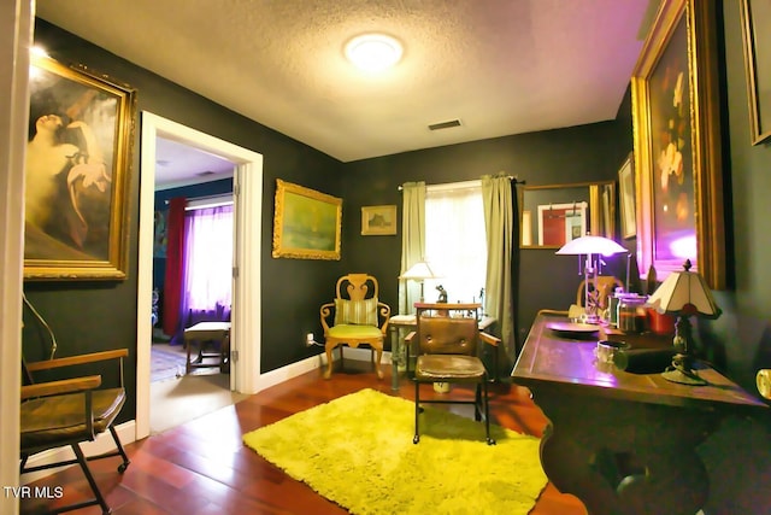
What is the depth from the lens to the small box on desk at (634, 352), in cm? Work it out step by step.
Opposite edges: (602, 336), (672, 338)
Actual span parallel to the image plane ≈ 25.1 cm
Span in the image = √((672 - 602)² + (338 - 336)²) = 70 px
Focal length ≈ 330 px
Depth = focal length · actual span / span in the image = 330 · 25.1 / 70 = 118.3 cm
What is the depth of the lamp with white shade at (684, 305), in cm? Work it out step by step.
Opposite edges: (676, 271), (701, 385)
Actual span parallel to the image plane ≈ 36.8 cm
Span in the image = √((701 - 676)² + (385 - 271)²) = 117 px
Depth = focal length · actual span / span in the image = 330 · 36.8 / 117 = 103.8 cm
